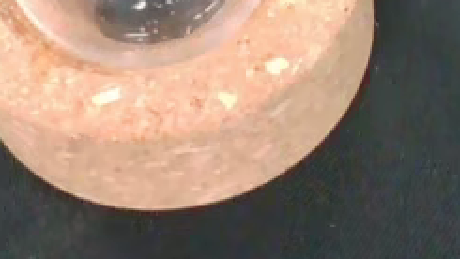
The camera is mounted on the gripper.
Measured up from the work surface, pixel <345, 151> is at 0.0 cm.
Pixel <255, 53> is 3.0 cm above the work surface.
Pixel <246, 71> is 3.0 cm above the work surface.
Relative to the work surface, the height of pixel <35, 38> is 3.1 cm.
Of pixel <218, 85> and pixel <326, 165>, pixel <326, 165> is lower.
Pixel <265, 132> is 1.9 cm above the work surface.
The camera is 18.5 cm above the work surface.
